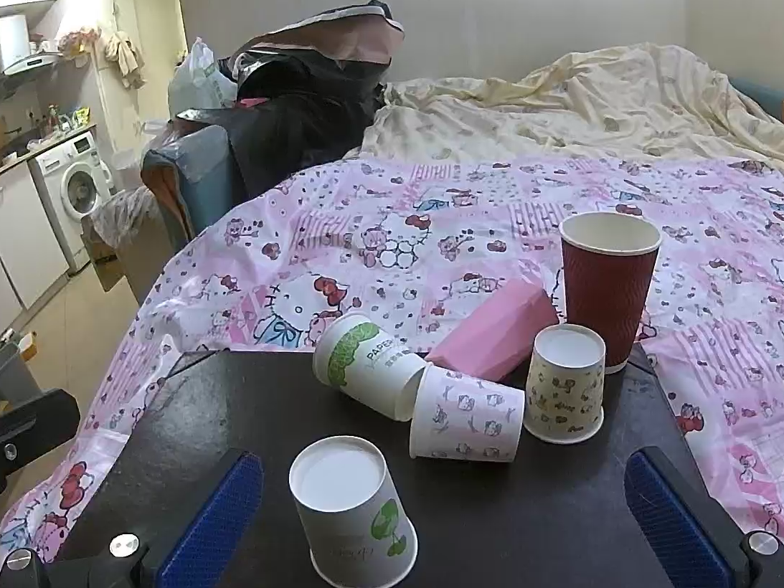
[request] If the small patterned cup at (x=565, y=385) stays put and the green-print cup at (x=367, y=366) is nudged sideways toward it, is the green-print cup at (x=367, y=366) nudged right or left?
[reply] Right
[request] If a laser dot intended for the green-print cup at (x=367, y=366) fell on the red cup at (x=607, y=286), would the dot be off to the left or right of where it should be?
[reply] Right
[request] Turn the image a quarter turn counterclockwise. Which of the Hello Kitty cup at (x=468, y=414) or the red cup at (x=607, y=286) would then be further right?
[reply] The Hello Kitty cup
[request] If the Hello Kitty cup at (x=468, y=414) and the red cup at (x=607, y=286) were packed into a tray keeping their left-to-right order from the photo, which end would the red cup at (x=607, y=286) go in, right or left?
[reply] Right
